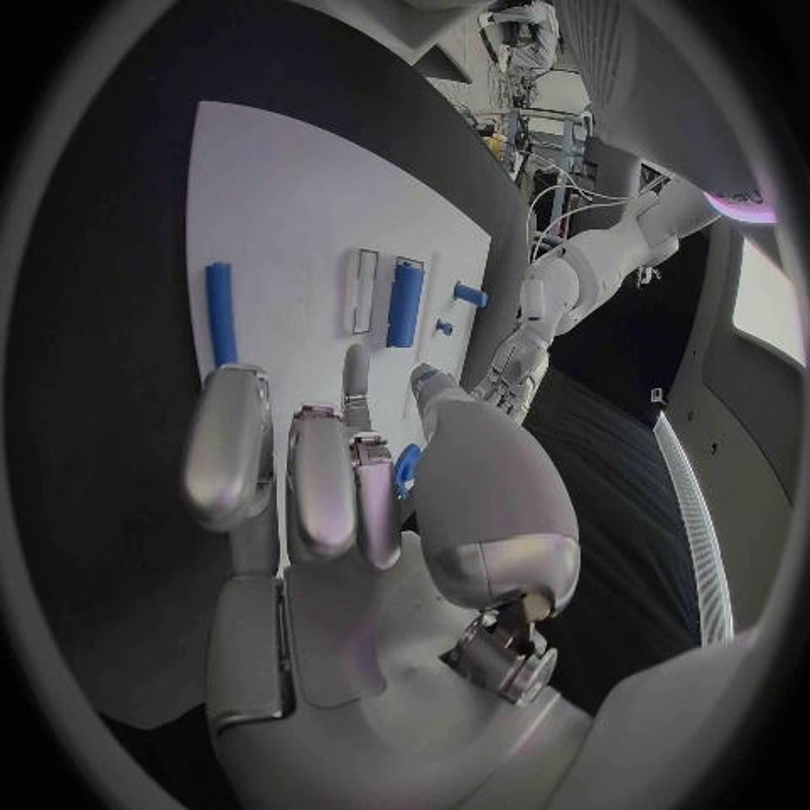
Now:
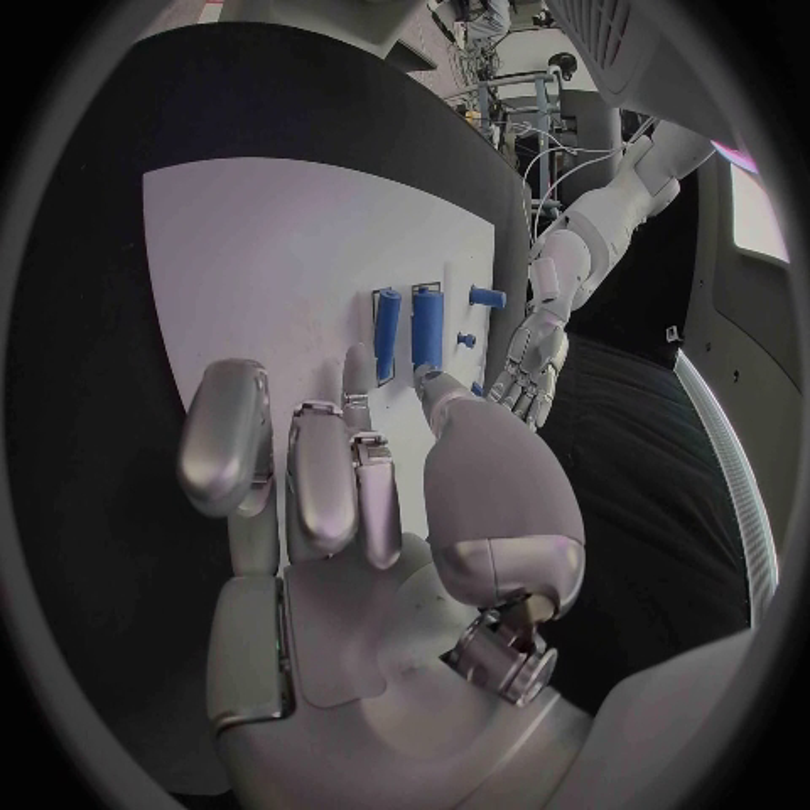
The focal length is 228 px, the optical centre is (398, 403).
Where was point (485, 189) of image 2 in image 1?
[487, 202]
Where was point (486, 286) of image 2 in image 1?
[473, 287]
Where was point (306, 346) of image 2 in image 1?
[298, 281]
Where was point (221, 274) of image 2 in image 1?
[242, 199]
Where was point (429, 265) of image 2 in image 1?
[417, 248]
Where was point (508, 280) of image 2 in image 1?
[499, 294]
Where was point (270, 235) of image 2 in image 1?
[287, 181]
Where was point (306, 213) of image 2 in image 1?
[319, 173]
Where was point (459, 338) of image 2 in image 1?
[439, 324]
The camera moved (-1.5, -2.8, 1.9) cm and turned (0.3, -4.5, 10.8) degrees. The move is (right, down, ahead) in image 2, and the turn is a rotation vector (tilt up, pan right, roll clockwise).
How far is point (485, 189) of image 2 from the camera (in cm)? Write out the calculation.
Match in image 1: (487, 202)
Lens distortion: too large to triangulate
Estimated depth ≈ 27.0 cm
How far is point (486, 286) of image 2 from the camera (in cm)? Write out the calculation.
Match in image 1: (473, 287)
Lens distortion: too large to triangulate
Estimated depth ≈ 32.7 cm
